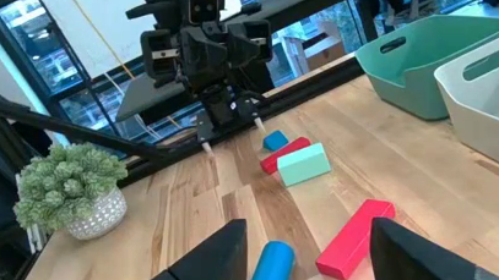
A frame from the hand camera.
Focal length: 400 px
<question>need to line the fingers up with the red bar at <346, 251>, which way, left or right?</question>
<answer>That's right.</answer>
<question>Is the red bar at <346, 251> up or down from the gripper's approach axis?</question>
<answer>You'd move down.</answer>
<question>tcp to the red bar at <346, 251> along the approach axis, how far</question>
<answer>Around 7.9 inches forward.</answer>
